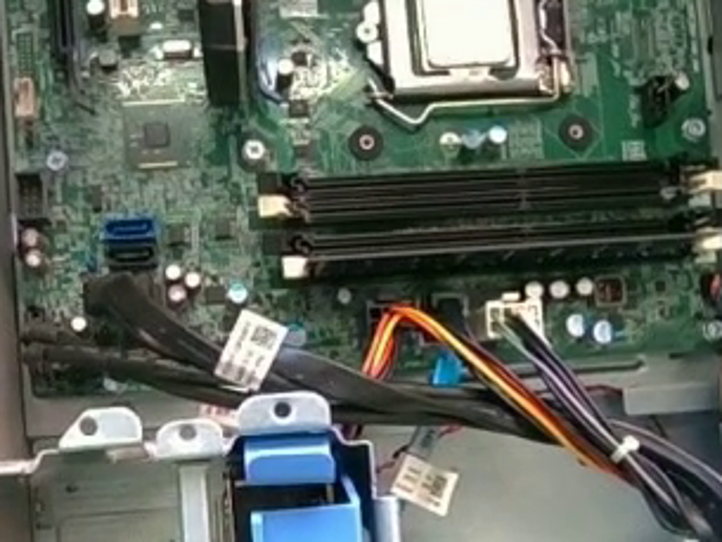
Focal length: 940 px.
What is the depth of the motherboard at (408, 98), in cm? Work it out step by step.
Real size ≈ 24.5 cm
Opposite edges: (10, 98), (706, 98)
Size in pixels = 706 − 10 = 696 px
Depth = focal length × real size / size in pixels = 940 × 24.5 / 696 = 33.1 cm
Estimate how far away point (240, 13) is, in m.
0.25
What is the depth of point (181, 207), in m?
0.32
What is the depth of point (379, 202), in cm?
31.4
